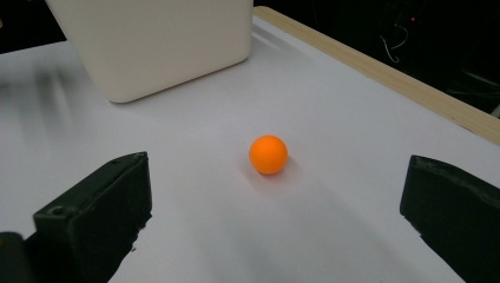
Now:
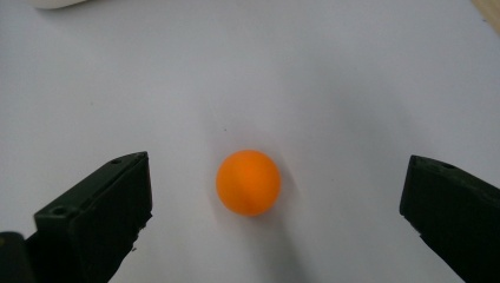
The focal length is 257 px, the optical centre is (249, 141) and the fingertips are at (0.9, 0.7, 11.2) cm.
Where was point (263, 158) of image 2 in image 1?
[276, 139]
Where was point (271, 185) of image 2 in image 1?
[281, 153]
